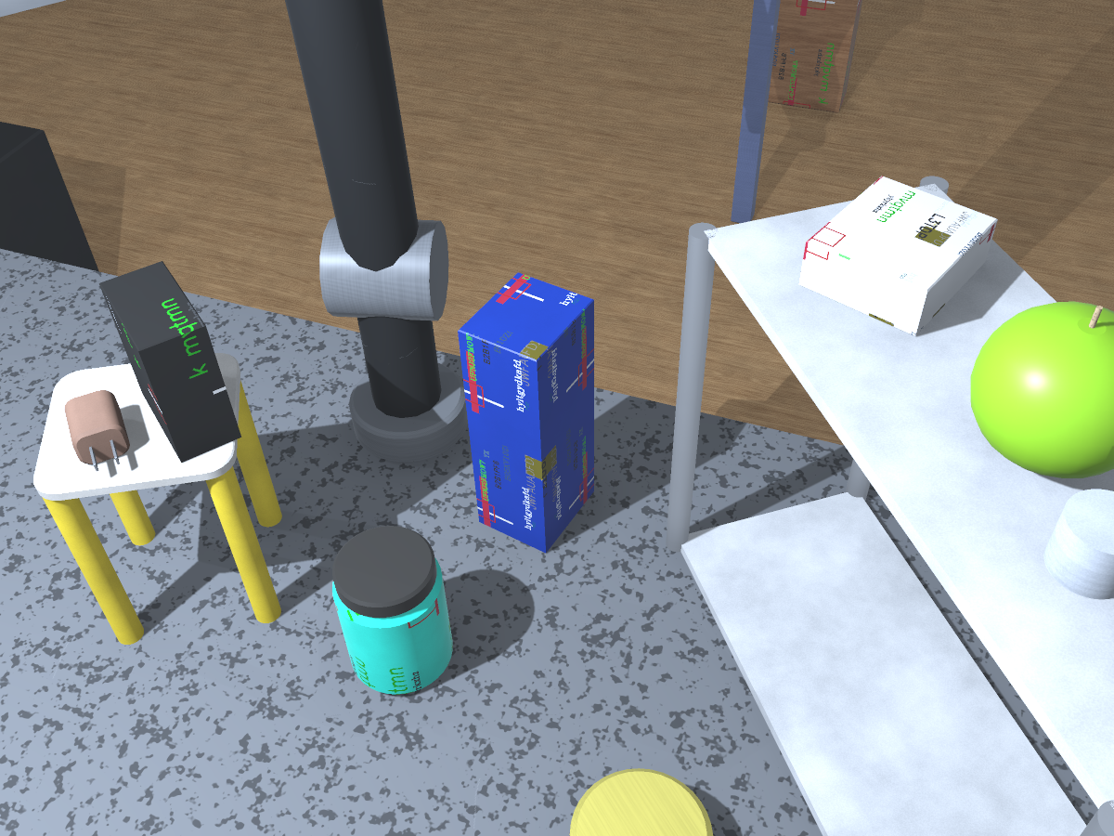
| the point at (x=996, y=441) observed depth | 48.3 cm |
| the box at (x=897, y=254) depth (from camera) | 57.2 cm |
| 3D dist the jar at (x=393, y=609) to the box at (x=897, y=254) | 36.7 cm |
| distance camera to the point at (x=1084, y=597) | 45.1 cm |
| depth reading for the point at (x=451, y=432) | 91.0 cm |
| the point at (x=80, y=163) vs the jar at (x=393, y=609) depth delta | 184.0 cm |
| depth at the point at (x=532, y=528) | 82.8 cm |
